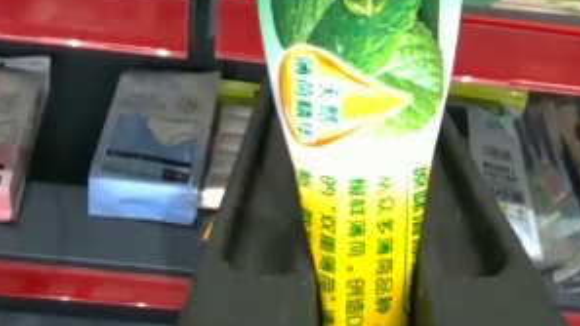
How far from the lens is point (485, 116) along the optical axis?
73.1 centimetres

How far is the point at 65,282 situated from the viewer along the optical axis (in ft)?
2.27

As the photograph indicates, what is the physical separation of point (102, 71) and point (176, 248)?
0.27m

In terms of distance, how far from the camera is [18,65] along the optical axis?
30.80 inches

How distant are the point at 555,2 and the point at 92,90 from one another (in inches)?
23.67

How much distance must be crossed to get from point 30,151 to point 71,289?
6.56 inches

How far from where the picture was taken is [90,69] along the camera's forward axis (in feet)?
2.69

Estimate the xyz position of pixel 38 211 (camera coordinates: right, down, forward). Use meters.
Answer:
(-0.281, 0.054, 0.714)

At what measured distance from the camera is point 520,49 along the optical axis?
0.36 meters

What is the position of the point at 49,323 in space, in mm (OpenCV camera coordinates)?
(-382, 252, 1036)

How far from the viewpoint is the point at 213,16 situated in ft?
1.15

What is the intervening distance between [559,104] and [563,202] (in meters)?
0.15

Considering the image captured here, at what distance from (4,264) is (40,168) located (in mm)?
119

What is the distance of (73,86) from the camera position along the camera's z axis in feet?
2.63

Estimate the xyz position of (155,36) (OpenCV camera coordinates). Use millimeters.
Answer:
(-77, -71, 356)

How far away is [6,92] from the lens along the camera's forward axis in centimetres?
74.5

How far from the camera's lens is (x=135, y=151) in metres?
0.72
